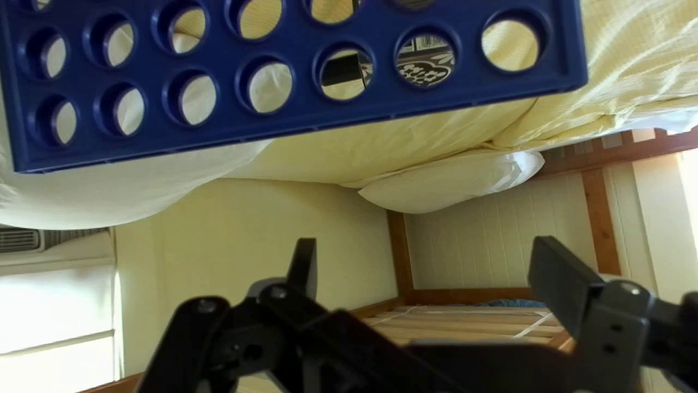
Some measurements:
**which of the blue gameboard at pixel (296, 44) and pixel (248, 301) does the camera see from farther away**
The blue gameboard at pixel (296, 44)

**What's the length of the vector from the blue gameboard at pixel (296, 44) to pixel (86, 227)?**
Approximately 0.66m

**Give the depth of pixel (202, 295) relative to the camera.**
Approximately 1.39m

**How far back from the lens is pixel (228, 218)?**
Approximately 1.51m

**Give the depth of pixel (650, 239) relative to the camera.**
Approximately 1.37m

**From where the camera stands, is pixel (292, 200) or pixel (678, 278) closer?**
Pixel (678, 278)

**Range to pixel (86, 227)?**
Approximately 0.67m

